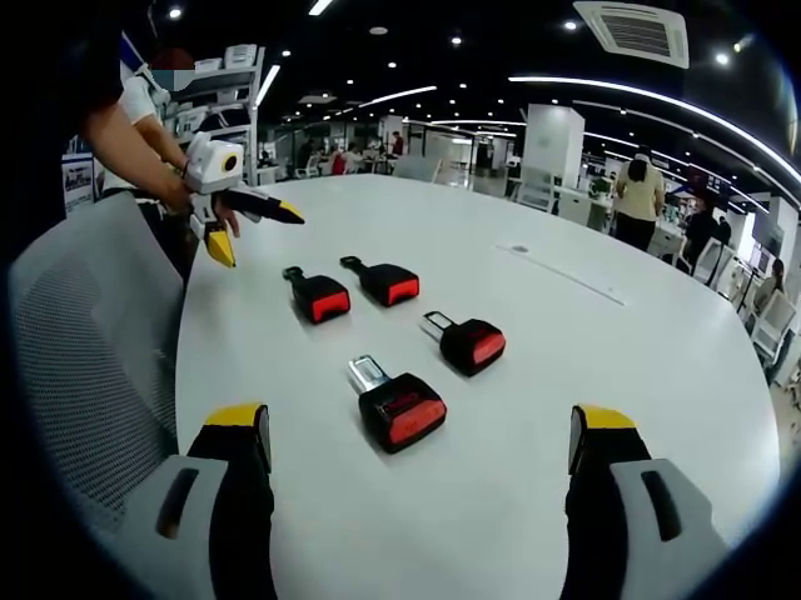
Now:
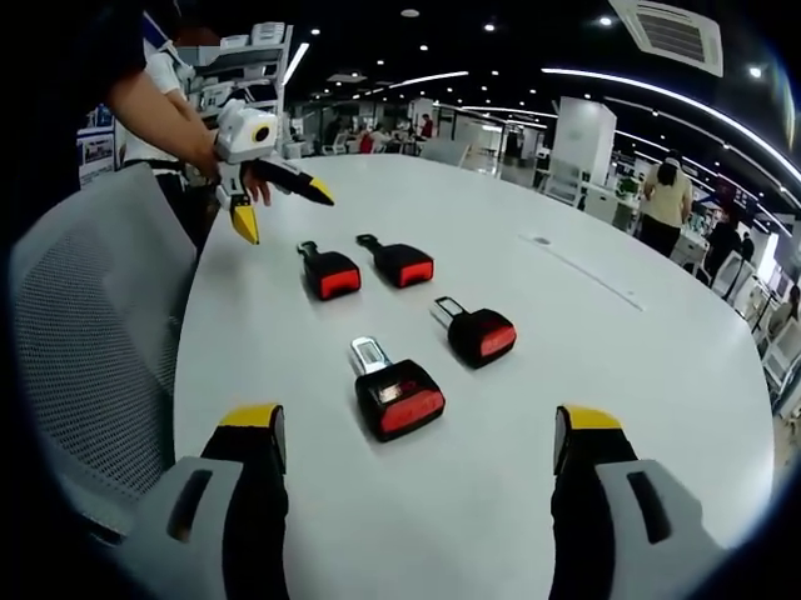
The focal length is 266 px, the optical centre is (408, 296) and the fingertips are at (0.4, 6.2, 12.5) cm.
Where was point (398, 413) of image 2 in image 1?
[404, 424]
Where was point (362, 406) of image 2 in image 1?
[367, 422]
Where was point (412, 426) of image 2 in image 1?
[417, 436]
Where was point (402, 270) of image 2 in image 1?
[389, 289]
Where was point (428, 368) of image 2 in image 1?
[427, 379]
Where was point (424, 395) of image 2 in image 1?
[427, 405]
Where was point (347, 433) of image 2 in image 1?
[355, 449]
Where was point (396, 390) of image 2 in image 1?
[400, 403]
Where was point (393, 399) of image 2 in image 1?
[398, 411]
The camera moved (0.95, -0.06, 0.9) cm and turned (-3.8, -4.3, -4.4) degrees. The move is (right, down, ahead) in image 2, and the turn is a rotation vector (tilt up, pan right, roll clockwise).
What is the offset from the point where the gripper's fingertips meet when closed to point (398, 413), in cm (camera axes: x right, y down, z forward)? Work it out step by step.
Match in image 1: (404, 424)
Lens distortion: too large to triangulate
Depth ≈ 15.8 cm
Right of the camera ≈ -0.6 cm
Down from the camera ≈ 7.5 cm
From the fingertips = (right, down, depth) - fingertips = (-0.6, 7.5, 15.8) - (0.4, 6.2, 12.5) = (-1.0, 1.3, 3.3) cm
Between the fingers? no
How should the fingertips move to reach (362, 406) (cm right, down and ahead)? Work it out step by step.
Match in image 1: (367, 422)
Lens distortion: too large to triangulate
Depth ≈ 17.3 cm
Right of the camera ≈ -3.3 cm
Down from the camera ≈ 7.7 cm
From the fingertips = (right, down, depth) - fingertips = (-3.3, 7.7, 17.3) - (0.4, 6.2, 12.5) = (-3.7, 1.5, 4.8) cm
Between the fingers? no
